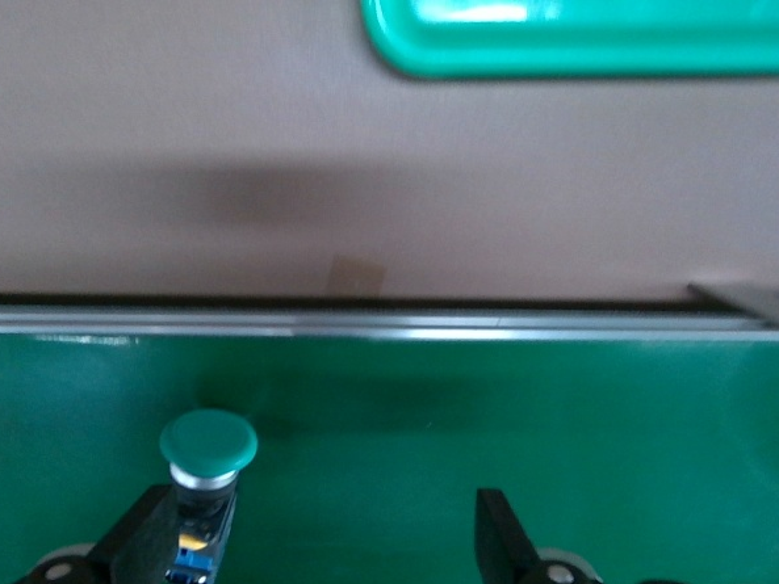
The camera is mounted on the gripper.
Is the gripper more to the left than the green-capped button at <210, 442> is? No
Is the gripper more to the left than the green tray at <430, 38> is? Yes
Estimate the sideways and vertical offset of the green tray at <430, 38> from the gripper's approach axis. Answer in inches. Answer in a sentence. To center the green tray at <430, 38> on the tool axis, the gripper moves 1.6 inches to the right and 6.9 inches up.
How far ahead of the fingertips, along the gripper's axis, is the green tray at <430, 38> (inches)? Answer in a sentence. Counting only the direction the gripper points, the green tray at <430, 38> is ahead of the jaw tips by 3.1 inches.
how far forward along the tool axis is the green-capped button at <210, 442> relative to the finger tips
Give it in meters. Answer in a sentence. Along where the gripper points, the separation between its tips and the green-capped button at <210, 442> is 0.046 meters.
